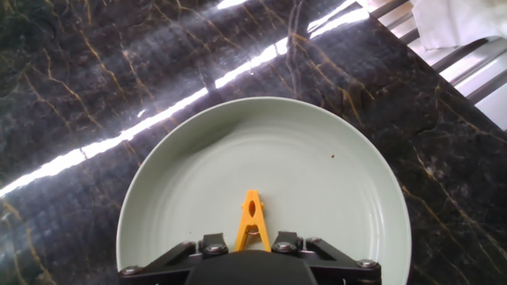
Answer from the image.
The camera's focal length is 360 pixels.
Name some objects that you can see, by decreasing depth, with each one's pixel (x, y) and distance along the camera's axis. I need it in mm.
1. white cloth: [441, 24]; 335 mm
2. pale green plate: [314, 174]; 280 mm
3. yellow clothespin: [252, 218]; 260 mm

